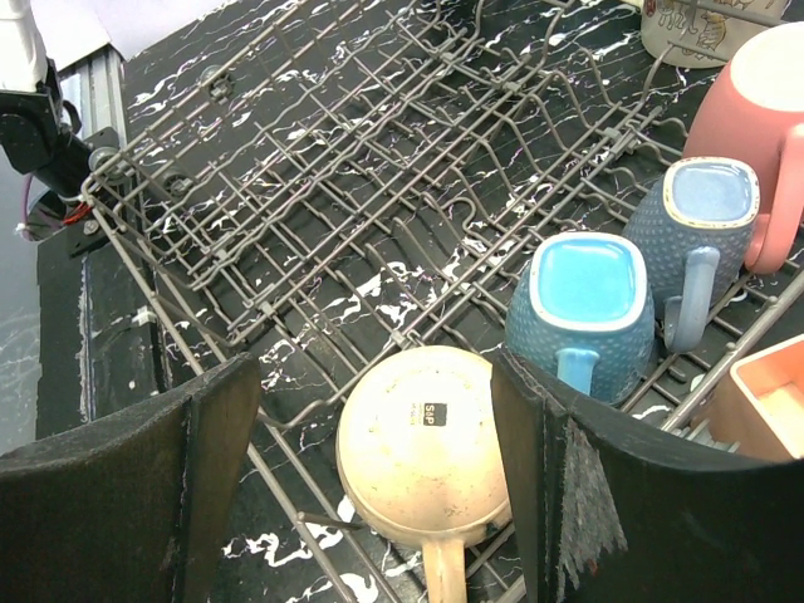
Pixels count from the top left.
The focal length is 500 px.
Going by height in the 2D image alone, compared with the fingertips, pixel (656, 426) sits lower.
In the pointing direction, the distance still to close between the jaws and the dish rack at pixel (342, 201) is 0.26 metres.
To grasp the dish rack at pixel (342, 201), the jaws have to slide left.
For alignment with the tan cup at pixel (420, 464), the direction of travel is right.
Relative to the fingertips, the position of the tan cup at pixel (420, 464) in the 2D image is lower.
